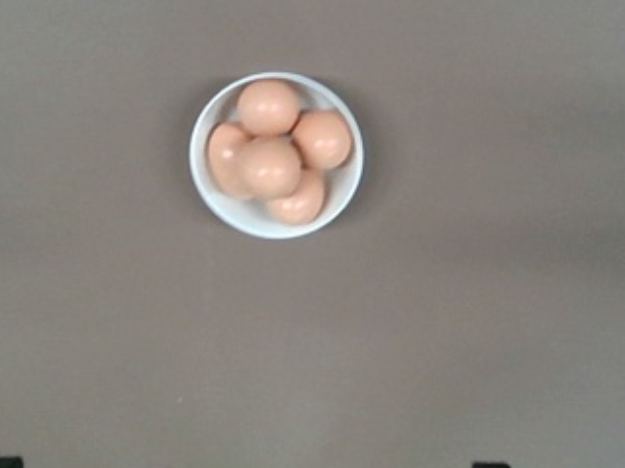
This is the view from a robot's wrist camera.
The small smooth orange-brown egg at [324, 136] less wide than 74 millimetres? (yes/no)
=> yes
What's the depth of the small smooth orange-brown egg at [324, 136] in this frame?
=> 517 millimetres
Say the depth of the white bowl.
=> 553 millimetres
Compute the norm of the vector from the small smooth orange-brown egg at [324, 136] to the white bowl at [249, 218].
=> 86 millimetres
